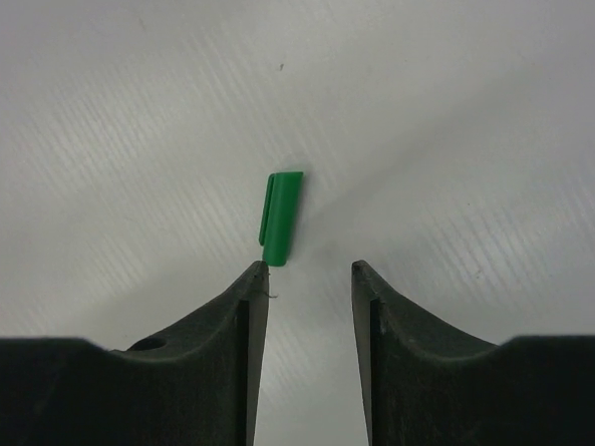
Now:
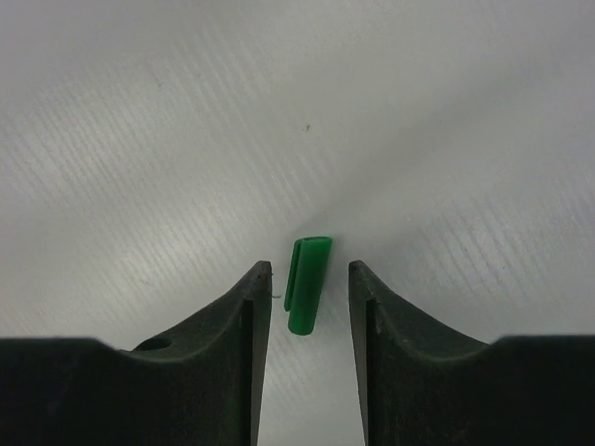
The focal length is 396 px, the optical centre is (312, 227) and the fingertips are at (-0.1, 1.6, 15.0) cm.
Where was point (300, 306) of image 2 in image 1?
[274, 240]
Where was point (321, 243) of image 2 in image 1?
[296, 175]
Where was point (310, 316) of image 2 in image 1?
[285, 247]
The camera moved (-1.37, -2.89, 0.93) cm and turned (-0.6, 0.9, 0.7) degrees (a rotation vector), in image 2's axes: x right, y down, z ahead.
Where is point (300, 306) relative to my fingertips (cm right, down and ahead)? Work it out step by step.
In image 1: (274, 240)
Lens distortion: small
With the camera's turn undone = (274, 240) rotated by (0.6, -0.9, -0.7) degrees = (268, 236)
Parallax in y = 236 − 306 = -70 px
Pixels from centre = 236 − 227 = 9 px
Depth = (focal length × move down − pixels from centre × move ahead) / parallax = (396 × (-2.89) − 9 × 0.93) / (-70) = (-1144.44 − 8.37) / (-70) = -1152.81 / (-70) = 16.5 cm
Right of the camera = (x − centre x) × depth / focal length = (300 − 312) × 16.5 / 396 = -0.5 cm
Down from the camera = (y − centre y) × depth / focal length = (306 − 227) × 16.5 / 396 = 3.3 cm
From the fingertips = (right, down, depth) − fingertips = (-0.5, 3.3, 16.5) − (-0.1, 1.6, 15.0) = (-0.4, 1.7, 1.5) cm
Between the fingers? no
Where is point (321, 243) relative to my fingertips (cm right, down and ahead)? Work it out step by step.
In image 1: (296, 175)
Lens distortion: small
With the camera's turn undone = (296, 175) rotated by (0.6, -0.9, -0.7) degrees = (289, 171)
Parallax in y = 171 − 243 = -72 px
Pixels from centre = 171 − 227 = -56 px
Depth = (focal length × move down − pixels from centre × move ahead) / parallax = (396 × (-2.89) − (-56) × 0.93) / (-72) = (-1144.44 − (-52.08)) / (-72) = -1092.36 / (-72) = 15.2 cm
Right of the camera = (x − centre x) × depth / focal length = (321 − 312) × 15.2 / 396 = 0.3 cm
Down from the camera = (y − centre y) × depth / focal length = (243 − 227) × 15.2 / 396 = 0.6 cm
From the fingertips = (right, down, depth) − fingertips = (0.3, 0.6, 15.2) − (-0.1, 1.6, 15.0) = (0.4, -1.0, 0.2) cm
Between the fingers? maybe
